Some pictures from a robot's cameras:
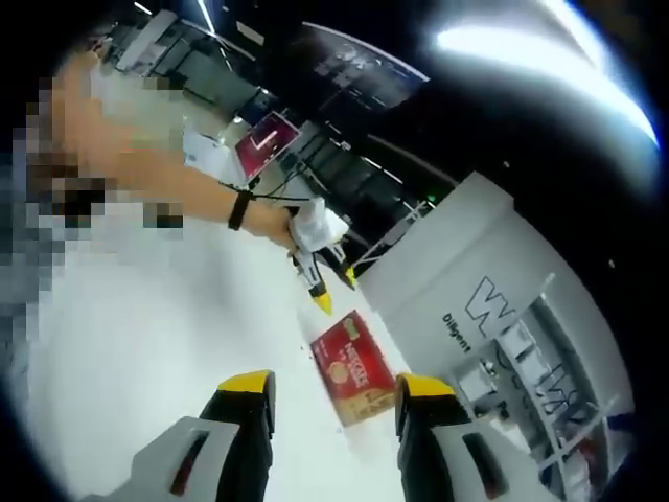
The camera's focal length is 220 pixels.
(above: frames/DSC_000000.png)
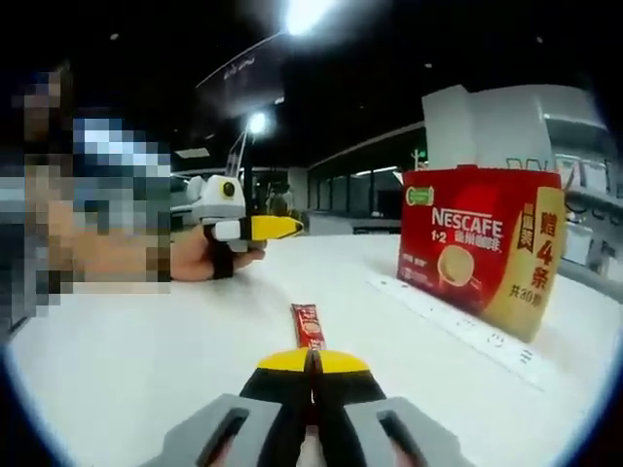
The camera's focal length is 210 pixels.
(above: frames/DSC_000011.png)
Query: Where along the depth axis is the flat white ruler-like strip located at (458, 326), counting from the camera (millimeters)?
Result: 163
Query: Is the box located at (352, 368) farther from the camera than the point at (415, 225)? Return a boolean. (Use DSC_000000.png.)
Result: False
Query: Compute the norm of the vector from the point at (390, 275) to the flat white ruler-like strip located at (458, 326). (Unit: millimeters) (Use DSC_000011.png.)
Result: 167
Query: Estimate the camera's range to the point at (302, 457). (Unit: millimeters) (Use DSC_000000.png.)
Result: 293
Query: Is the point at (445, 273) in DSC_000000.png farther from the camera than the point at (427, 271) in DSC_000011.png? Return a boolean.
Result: True
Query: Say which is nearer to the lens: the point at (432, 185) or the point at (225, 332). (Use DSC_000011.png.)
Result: point at (225, 332)
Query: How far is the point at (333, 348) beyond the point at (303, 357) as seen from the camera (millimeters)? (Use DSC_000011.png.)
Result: 57
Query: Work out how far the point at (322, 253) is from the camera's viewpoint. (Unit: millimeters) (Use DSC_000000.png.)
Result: 416
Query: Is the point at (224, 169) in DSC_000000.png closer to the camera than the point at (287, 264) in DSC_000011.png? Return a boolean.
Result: False
